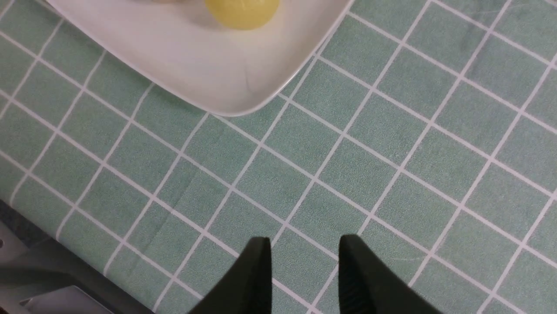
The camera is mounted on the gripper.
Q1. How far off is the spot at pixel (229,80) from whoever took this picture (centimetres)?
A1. 30.2

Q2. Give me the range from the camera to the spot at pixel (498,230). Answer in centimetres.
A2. 28.2

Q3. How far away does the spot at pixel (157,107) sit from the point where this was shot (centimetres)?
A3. 31.7

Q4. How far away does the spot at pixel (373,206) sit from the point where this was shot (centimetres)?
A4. 29.3

